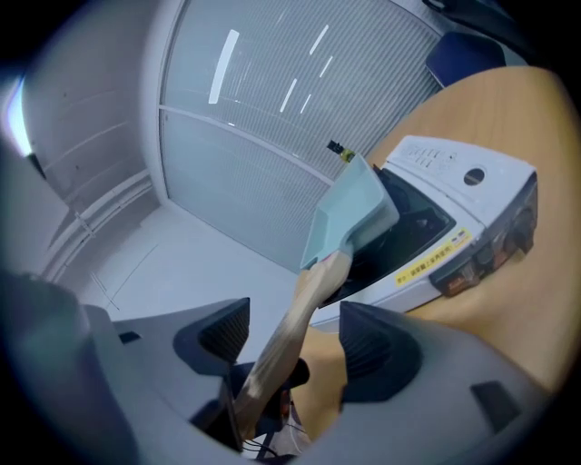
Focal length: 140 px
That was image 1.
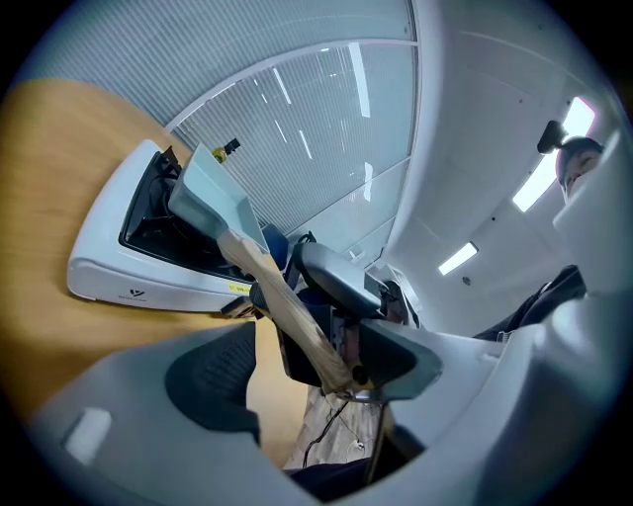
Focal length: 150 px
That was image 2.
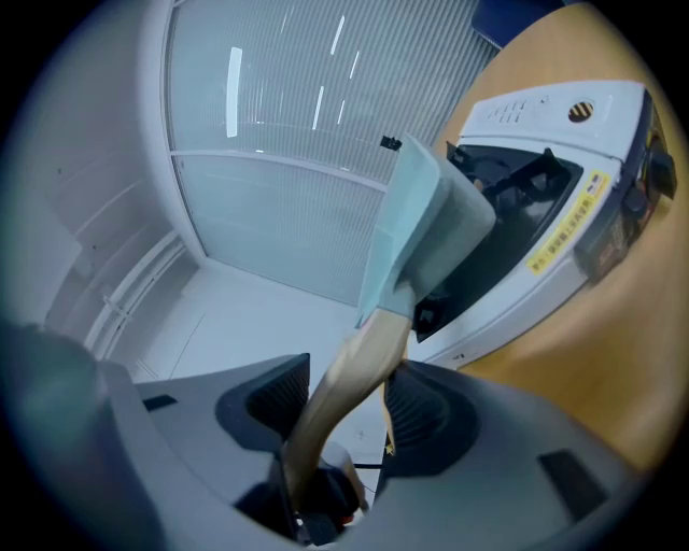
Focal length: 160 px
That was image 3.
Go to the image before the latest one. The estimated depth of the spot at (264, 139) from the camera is 64.1 centimeters.
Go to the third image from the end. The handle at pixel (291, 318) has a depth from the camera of 9.5 centimeters.
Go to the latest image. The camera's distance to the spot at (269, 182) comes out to 78.8 centimeters.
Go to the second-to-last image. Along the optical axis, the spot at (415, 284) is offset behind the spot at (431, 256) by 69.6 centimeters.
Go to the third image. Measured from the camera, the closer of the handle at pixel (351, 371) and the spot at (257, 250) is the handle at pixel (351, 371).
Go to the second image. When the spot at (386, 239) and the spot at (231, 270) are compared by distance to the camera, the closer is the spot at (231, 270).
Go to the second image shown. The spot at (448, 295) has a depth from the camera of 253.8 centimeters.
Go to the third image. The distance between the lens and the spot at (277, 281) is 145.2 centimeters.
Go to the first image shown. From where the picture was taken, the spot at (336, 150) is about 45.4 centimeters away.
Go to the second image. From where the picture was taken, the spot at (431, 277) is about 278.6 centimeters away.
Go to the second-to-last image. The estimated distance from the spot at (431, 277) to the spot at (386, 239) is 140.6 centimeters.
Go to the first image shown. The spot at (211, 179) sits 100.2 centimeters from the camera.
